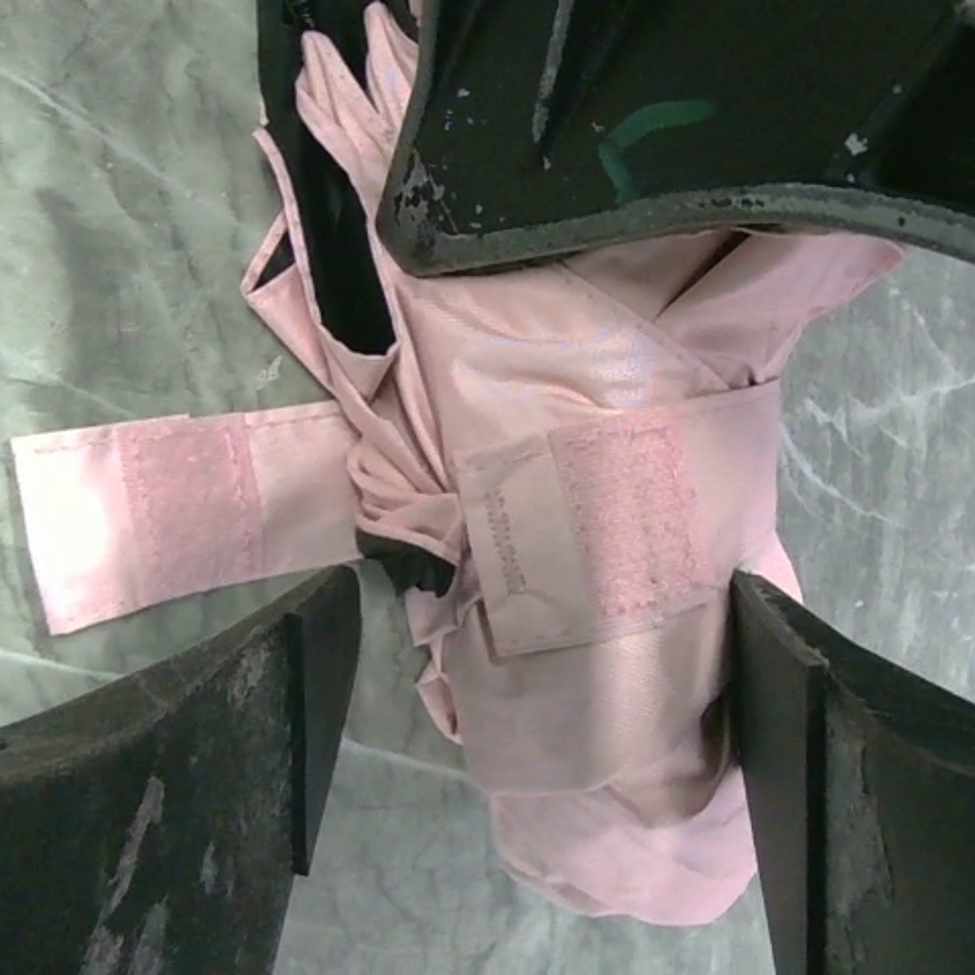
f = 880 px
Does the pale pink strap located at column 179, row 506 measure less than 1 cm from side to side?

no

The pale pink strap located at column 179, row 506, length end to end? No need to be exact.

5 cm

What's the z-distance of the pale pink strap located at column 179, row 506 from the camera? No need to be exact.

14 cm

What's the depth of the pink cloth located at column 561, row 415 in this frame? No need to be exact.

12 cm

